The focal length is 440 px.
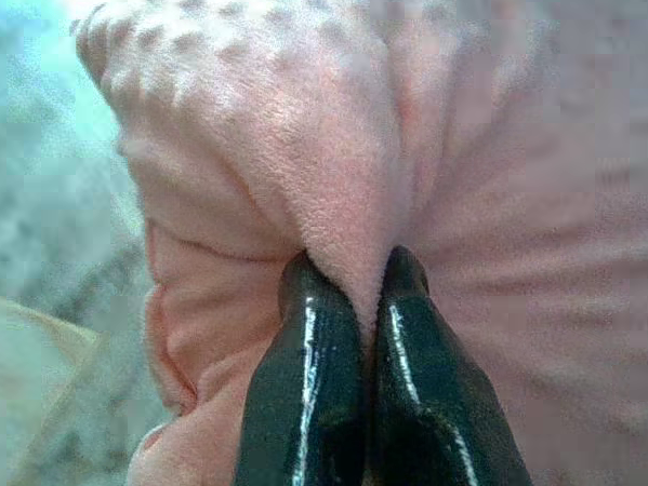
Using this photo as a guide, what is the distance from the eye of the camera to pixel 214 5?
0.378 feet

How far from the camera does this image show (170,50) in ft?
0.364

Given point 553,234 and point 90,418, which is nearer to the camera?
point 553,234

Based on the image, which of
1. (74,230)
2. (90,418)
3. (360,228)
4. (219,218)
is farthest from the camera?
(74,230)

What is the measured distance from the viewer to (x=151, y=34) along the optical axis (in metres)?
0.118

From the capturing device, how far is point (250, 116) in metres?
0.090

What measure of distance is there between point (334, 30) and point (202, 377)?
9.4cm

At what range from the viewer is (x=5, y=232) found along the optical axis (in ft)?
1.680

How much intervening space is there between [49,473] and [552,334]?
0.466 m

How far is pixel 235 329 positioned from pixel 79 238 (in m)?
0.491

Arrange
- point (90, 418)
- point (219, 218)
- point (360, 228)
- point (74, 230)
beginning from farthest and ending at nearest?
point (74, 230)
point (90, 418)
point (219, 218)
point (360, 228)

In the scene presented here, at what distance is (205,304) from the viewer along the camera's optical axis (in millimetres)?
119

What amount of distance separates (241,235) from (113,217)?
0.506 meters

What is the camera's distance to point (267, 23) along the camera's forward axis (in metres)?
0.105

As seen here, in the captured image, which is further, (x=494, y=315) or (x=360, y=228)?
(x=494, y=315)

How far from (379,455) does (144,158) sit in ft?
0.325

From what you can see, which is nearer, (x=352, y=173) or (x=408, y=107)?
(x=352, y=173)

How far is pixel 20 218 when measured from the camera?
20.65 inches

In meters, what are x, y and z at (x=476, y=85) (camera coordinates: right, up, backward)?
(0.040, 0.042, -0.115)

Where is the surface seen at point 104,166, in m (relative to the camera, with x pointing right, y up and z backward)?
(-0.295, 0.103, -0.582)

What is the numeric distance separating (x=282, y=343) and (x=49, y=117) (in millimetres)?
701

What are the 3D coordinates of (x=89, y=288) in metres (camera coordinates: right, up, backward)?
(-0.266, -0.052, -0.491)

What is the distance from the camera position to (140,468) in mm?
103
